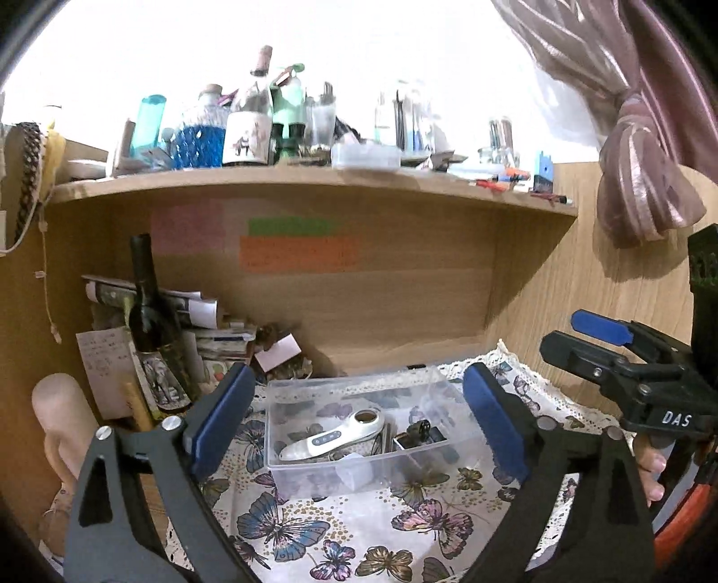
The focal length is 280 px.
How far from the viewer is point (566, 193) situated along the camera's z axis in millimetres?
359

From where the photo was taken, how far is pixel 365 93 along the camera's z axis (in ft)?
1.395

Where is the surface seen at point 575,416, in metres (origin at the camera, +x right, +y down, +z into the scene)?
(0.377, 0.221, 0.331)

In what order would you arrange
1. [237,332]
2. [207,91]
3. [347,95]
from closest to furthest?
[207,91] → [237,332] → [347,95]

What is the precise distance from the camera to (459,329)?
603mm

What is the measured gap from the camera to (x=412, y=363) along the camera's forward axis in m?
0.590

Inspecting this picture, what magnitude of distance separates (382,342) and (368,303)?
0.301 feet

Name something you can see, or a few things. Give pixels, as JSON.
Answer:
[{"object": "butterfly-print cloth", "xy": [359, 529]}]

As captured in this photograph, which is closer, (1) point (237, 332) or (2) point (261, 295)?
(1) point (237, 332)

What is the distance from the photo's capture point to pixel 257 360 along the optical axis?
0.419m

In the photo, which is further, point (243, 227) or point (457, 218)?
point (457, 218)

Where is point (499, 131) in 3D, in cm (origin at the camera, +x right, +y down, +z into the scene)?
(28.0, -31.7, 43.2)

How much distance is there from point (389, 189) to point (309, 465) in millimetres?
292

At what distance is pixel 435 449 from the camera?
0.261m

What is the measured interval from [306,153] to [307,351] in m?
0.367

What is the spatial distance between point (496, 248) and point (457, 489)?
49.8 centimetres

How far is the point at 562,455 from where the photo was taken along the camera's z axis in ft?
0.166

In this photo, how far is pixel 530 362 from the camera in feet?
1.525
